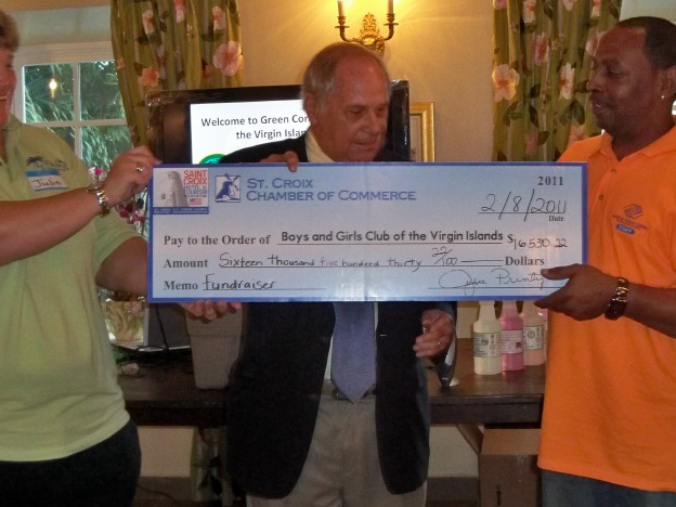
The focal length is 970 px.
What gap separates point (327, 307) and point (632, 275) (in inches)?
23.8

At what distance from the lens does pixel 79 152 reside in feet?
17.1

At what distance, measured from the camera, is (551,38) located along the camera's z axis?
13.9 ft

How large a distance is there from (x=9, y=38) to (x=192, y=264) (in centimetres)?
53

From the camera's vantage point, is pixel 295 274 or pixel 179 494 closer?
pixel 295 274

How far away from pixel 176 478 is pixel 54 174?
3291 millimetres

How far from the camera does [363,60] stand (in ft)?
6.41

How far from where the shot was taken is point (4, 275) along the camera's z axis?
1759 mm

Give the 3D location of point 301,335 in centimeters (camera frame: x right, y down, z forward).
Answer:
(-7, 16, 194)

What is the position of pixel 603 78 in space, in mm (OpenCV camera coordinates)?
(502, -331, 1796)

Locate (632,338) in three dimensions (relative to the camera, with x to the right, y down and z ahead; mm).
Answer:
(545, 158, 1756)

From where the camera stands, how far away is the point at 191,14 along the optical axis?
176 inches

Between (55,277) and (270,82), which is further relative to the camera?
(270,82)

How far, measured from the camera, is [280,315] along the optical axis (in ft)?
6.40

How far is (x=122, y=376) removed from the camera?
11.3 feet

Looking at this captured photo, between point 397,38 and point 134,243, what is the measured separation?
2690 mm

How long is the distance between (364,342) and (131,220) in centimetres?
250

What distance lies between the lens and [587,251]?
1821 mm

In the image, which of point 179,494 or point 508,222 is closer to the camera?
point 508,222

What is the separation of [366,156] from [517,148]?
2.42m

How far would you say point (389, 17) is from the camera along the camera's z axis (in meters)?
4.35
